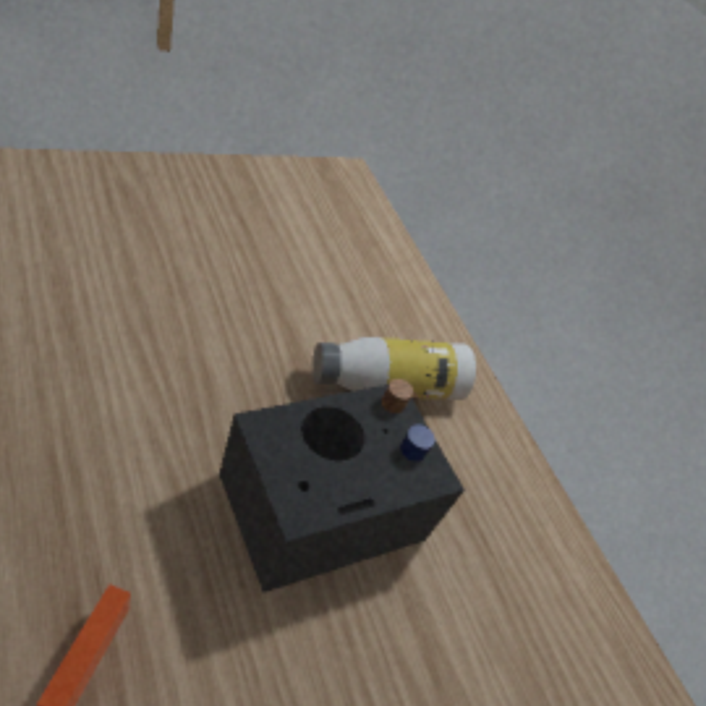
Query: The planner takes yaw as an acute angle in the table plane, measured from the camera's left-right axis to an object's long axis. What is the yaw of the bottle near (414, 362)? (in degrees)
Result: 9°
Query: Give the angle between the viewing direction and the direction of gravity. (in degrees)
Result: 45°
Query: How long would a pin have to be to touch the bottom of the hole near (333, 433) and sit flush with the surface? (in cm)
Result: 3.5 cm
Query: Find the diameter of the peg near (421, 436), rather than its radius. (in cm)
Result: 1.6 cm
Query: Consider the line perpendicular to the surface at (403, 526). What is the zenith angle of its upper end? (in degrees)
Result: 90°
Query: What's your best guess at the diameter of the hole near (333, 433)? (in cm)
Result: 3.8 cm
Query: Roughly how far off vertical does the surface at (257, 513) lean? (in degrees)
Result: 0°
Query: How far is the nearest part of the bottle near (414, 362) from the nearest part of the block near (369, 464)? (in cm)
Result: 2.8 cm
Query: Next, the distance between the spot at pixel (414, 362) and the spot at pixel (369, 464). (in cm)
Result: 12.1 cm
